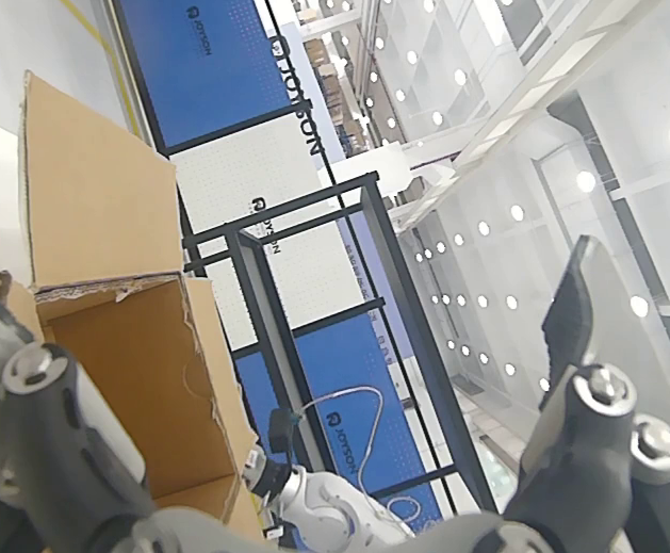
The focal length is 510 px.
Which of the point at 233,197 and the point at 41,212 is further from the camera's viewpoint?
the point at 233,197

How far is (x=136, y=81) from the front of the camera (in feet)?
11.134

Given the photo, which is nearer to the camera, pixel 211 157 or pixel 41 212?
pixel 41 212

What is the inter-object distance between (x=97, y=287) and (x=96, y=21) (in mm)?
3572

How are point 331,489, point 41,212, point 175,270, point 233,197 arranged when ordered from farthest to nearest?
point 233,197, point 331,489, point 175,270, point 41,212

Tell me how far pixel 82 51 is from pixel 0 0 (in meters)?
0.839

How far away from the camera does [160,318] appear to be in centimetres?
56.6

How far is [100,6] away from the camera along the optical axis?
10.947ft

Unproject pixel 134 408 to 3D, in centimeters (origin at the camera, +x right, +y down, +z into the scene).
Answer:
(-21.6, 14.2, 56.0)

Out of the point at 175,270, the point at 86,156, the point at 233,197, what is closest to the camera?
the point at 86,156

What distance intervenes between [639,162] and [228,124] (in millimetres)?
3861

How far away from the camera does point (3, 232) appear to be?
52.4cm

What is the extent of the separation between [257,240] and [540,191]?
16.391ft

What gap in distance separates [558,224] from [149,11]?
178.21 inches

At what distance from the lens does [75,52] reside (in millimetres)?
2654

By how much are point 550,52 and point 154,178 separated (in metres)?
4.917

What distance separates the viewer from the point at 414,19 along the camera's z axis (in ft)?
17.546

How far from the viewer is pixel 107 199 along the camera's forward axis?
0.356m

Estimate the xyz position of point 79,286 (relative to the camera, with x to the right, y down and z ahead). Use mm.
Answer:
(-157, 6, 312)

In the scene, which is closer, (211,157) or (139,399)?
(139,399)

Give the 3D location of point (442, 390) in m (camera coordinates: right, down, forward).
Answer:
(0.246, 0.259, 1.203)

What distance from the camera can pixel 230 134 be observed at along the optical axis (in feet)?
11.052

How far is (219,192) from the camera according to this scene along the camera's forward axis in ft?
11.009
